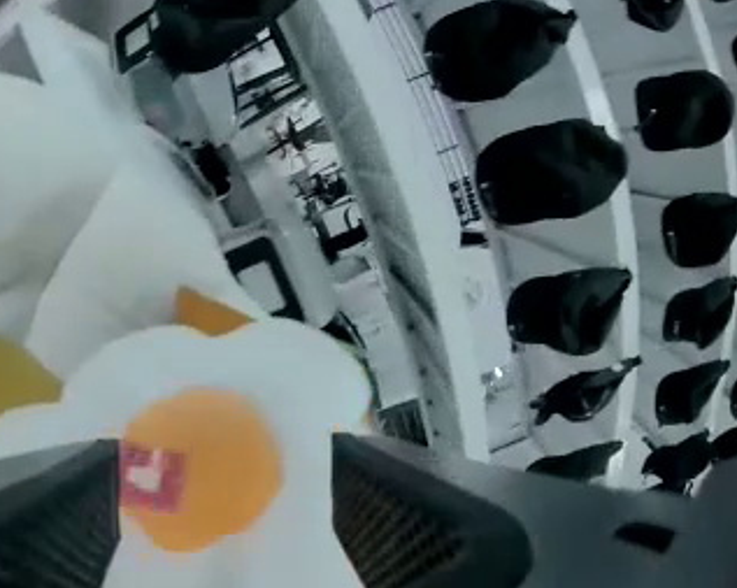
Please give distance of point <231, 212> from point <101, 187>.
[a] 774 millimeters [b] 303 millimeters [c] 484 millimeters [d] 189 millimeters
[a]
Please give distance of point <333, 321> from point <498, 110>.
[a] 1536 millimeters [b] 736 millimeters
[b]
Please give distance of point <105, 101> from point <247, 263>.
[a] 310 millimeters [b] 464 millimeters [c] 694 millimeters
[b]
